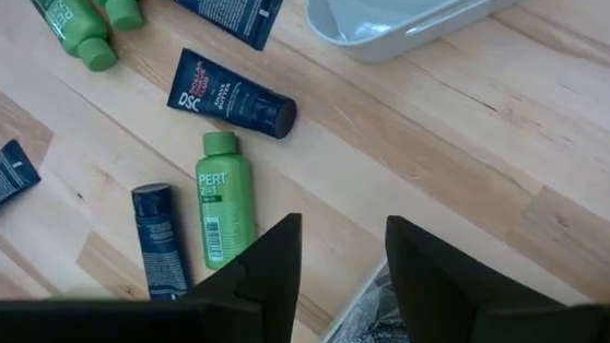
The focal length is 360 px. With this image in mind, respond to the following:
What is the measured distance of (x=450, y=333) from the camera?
67mm

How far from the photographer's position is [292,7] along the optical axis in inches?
9.81

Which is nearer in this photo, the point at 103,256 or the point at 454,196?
the point at 454,196

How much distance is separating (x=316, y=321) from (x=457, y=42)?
0.215m

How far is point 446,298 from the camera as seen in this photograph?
6.8 cm

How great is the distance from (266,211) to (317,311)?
8.3 centimetres

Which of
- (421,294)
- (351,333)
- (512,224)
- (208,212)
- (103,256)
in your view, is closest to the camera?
(421,294)

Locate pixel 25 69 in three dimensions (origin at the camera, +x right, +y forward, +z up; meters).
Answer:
(-0.249, 0.320, 0.091)

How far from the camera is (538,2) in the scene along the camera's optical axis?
8.18 inches

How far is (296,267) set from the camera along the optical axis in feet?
0.297

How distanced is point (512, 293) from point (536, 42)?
0.206m

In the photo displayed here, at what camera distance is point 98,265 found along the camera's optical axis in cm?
31.4

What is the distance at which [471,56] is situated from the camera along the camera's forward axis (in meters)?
0.220

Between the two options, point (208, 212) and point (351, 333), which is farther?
point (208, 212)

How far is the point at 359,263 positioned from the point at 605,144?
0.545ft

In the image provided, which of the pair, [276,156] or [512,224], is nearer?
[512,224]

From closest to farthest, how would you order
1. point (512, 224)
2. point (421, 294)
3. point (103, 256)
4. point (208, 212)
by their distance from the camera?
point (421, 294), point (512, 224), point (208, 212), point (103, 256)

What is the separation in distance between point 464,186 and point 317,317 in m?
0.139

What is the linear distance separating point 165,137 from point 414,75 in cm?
19.3

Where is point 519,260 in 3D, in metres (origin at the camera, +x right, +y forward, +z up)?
(0.136, 0.221, -0.056)

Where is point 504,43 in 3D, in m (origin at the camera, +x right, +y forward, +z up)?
(0.122, 0.214, 0.079)

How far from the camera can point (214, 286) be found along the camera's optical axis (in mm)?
64

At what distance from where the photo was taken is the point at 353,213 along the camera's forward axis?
0.248 meters
